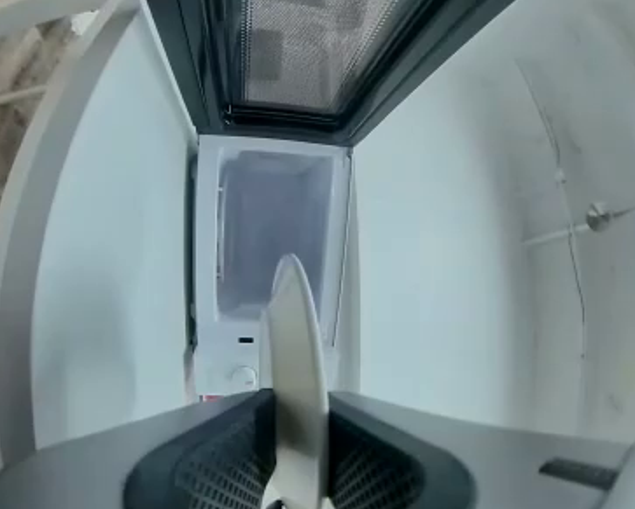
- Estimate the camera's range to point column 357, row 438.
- About 7.6 centimeters.
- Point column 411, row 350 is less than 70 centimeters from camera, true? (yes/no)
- No.
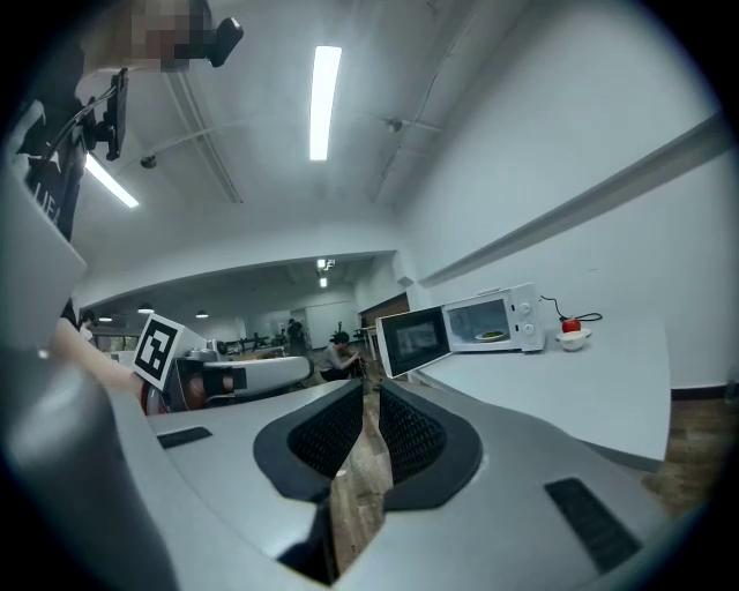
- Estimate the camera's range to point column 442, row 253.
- About 218.4 centimeters.
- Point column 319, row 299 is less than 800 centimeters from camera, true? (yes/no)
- Yes.
